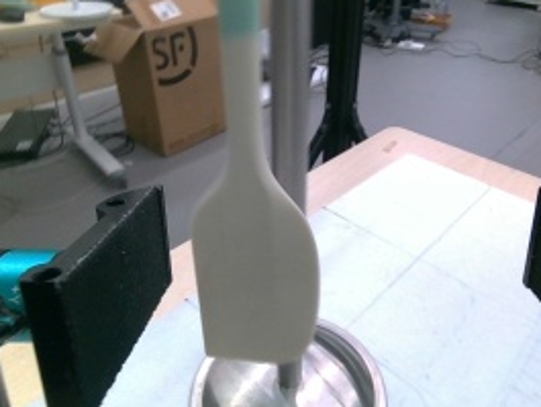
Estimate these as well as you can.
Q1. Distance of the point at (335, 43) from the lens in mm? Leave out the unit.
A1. 1358

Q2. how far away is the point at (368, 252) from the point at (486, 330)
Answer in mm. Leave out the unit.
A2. 139

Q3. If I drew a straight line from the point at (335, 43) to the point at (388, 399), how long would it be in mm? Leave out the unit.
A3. 1214

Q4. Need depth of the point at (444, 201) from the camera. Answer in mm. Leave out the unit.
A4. 551

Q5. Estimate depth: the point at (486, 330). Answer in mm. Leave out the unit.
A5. 389

